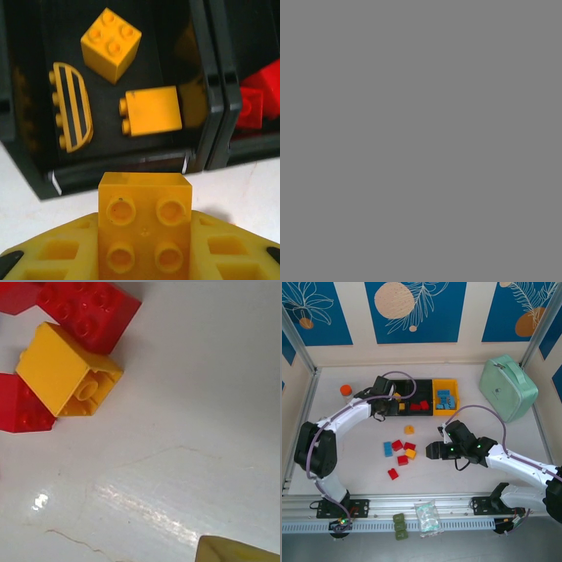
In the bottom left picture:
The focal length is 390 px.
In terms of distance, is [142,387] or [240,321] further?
[142,387]

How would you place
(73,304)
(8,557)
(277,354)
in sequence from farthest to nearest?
1. (8,557)
2. (73,304)
3. (277,354)

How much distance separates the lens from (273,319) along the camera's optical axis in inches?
6.69

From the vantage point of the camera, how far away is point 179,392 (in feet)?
0.623

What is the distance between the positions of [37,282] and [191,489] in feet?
0.452

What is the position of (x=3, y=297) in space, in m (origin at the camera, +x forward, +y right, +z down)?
(0.209, -0.077, -0.071)

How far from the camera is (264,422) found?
17.3cm

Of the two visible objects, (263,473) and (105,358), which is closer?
(263,473)

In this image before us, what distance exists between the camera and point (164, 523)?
7.68 inches

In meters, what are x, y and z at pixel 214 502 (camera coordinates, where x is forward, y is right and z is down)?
(0.183, 0.033, 0.037)

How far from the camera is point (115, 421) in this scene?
207 millimetres

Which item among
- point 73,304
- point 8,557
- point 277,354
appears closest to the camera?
point 277,354

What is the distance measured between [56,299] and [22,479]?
0.115 m

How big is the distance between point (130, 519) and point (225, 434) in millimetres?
67

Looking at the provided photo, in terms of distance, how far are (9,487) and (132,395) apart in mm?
109

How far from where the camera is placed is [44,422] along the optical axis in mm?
216

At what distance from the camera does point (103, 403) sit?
0.689 ft

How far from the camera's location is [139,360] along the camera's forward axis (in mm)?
199

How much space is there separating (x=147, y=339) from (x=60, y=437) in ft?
0.252

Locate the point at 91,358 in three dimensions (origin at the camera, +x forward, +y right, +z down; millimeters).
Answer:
(186, -24, -31)

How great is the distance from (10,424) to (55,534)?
7.4 cm

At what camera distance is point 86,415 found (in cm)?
20.8
